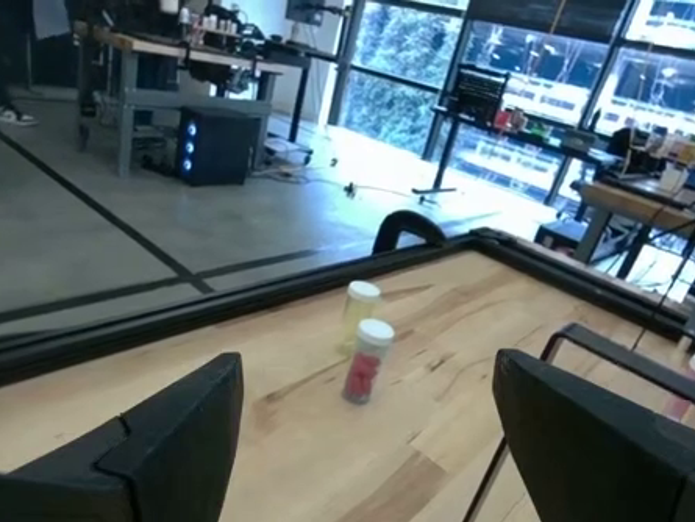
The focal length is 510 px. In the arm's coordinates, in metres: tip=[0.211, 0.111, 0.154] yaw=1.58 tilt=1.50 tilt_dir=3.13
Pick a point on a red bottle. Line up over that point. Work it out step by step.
Red bottle: at (364, 364)
Going straight down, the gripper lands: below the picture
Error right in the picture ≈ 0.056 m
Error up in the picture ≈ 0.226 m
Picture right, in the arm's axes = (cos(yaw), sin(yaw)) = (cos(1.58), sin(1.58)) = (-0.009, 1.000)
Picture up, in the arm's axes = (-sin(yaw), cos(yaw)) = (-1.000, -0.009)
Move = error right · picture right + error up · picture up = 0.056 · (-0.009, 1.000) + 0.226 · (-1.000, -0.009) = (-0.227, 0.054) m
Target = tip + move = (0.211, 0.111) + (-0.227, 0.054) = (-0.016, 0.165) m
Distance to move = √((-0.227)² + 0.054²) = 0.233 m
Lined up before the move (within 0.02 m)? 0.233 ≥ 0.02, so no
